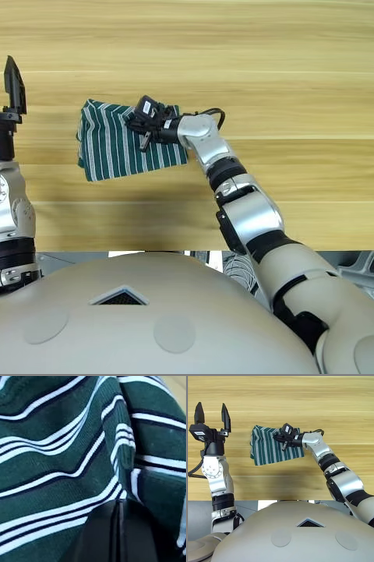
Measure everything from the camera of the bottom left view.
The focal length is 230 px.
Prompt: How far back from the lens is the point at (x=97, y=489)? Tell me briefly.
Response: 10.6cm or so.

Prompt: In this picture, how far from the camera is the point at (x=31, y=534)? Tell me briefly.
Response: 10.6cm from the camera.

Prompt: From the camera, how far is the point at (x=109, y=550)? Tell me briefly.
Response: Around 6.4cm.

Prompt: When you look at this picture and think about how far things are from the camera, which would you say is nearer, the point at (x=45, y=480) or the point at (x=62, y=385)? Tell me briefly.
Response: Should be the point at (x=45, y=480).

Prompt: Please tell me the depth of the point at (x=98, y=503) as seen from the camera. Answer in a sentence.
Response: I'd say 10.3cm.

